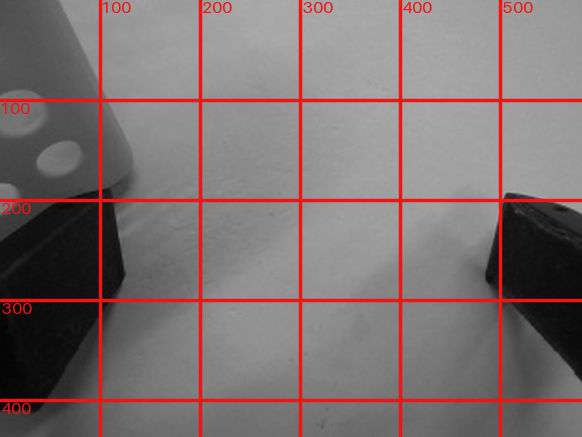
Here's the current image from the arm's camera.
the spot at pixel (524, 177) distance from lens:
11.0 cm
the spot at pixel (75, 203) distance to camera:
7.8 cm
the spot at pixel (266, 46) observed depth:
12.5 cm
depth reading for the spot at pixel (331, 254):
9.7 cm
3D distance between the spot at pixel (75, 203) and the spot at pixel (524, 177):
11.3 cm
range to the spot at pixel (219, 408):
8.1 cm
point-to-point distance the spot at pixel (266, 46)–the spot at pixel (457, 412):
11.3 cm
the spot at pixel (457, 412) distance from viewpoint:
8.3 cm
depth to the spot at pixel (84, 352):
8.4 cm
